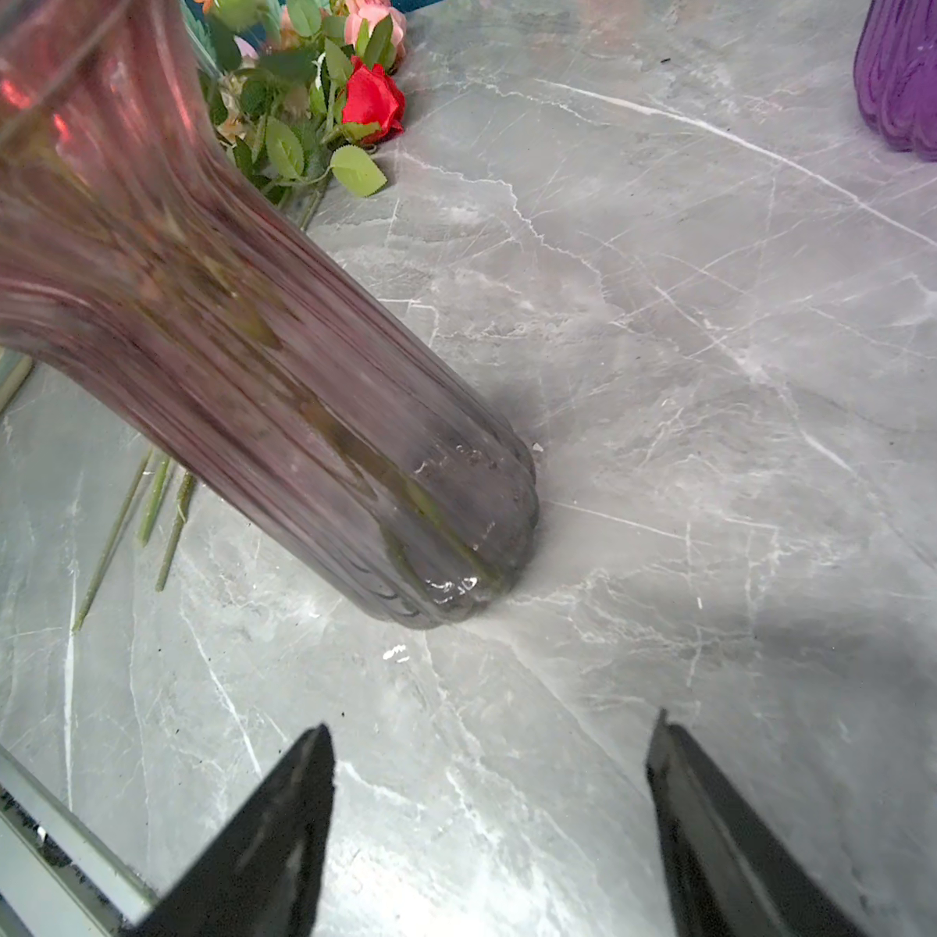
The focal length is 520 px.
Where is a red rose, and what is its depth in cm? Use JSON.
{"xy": [372, 95], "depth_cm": 42.5}
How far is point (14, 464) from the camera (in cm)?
46.8
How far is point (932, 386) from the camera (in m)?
0.203
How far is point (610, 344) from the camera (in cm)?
27.0
